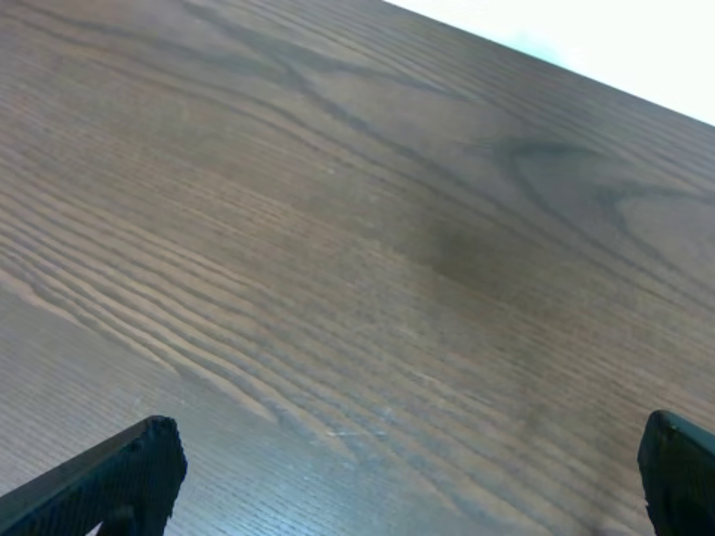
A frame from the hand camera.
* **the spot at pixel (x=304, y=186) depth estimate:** 37.8 centimeters
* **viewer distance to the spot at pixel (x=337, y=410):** 32.8 centimeters
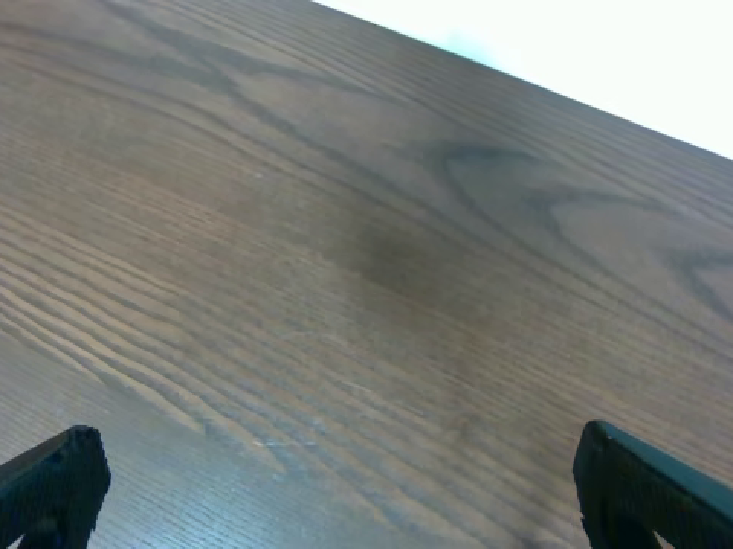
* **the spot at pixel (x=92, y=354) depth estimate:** 32.3 centimeters
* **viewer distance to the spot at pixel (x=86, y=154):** 36.5 centimeters
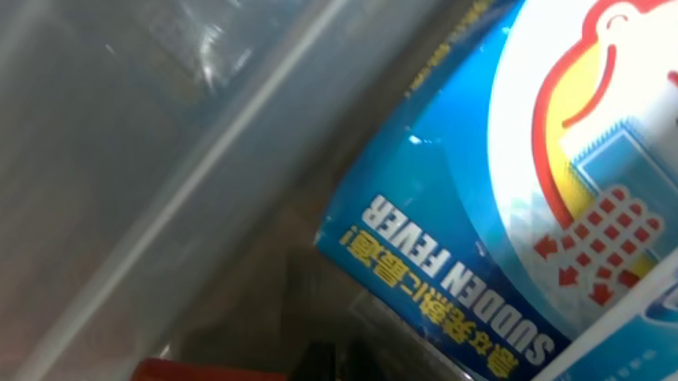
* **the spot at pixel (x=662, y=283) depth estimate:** 7.4 centimeters
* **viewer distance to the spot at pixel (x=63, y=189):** 12.6 centimeters
